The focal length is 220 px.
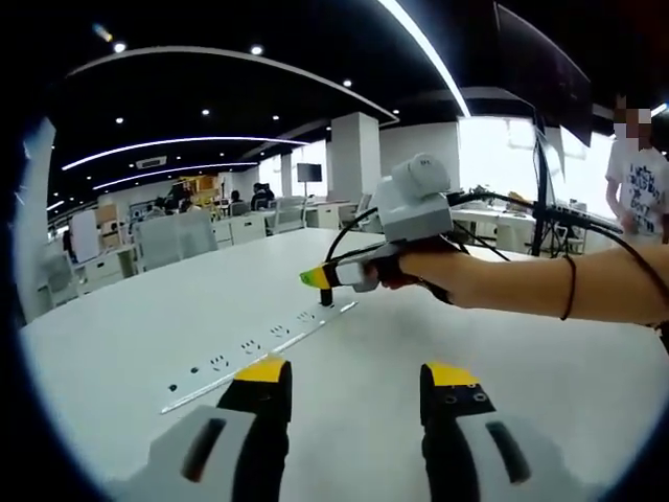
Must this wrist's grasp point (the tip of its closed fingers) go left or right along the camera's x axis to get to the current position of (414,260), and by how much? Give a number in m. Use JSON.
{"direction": "right", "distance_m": 0.060}

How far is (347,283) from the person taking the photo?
231 millimetres

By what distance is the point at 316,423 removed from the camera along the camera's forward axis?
0.425ft

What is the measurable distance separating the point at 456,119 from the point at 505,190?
5.800 ft

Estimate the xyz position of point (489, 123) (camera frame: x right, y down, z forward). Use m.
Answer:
(2.680, -2.604, 3.072)

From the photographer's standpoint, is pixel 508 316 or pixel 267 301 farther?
pixel 267 301

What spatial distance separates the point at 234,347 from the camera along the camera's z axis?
21.1cm

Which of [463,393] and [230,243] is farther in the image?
[230,243]

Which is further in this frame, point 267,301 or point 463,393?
point 267,301

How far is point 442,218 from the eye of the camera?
18.1 centimetres

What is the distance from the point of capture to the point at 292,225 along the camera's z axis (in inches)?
99.45

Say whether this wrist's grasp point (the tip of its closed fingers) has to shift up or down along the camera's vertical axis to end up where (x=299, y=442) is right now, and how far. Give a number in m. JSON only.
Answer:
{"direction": "down", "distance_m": 0.080}

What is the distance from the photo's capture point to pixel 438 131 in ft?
12.83

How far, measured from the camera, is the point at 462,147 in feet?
11.95

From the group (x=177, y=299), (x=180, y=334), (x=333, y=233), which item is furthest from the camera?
(x=333, y=233)

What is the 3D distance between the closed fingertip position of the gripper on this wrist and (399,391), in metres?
0.08

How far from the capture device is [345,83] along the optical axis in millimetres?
2522

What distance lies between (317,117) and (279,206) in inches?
124.80

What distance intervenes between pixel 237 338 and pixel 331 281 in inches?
5.38

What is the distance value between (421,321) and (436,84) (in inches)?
156.26

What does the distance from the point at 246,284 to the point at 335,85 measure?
11.222ft

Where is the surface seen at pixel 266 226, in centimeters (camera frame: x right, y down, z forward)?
(-104.7, -38.2, 252.4)

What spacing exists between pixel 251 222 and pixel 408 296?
211.2 centimetres

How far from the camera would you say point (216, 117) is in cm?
308.6

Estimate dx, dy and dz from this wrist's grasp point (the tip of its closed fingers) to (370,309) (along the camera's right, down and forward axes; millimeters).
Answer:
(28, 20, 174)

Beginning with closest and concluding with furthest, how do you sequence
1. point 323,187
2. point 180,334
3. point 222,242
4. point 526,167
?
point 180,334 < point 222,242 < point 526,167 < point 323,187

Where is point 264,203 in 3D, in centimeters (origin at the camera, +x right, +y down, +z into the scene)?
(-168.3, -105.2, 394.2)
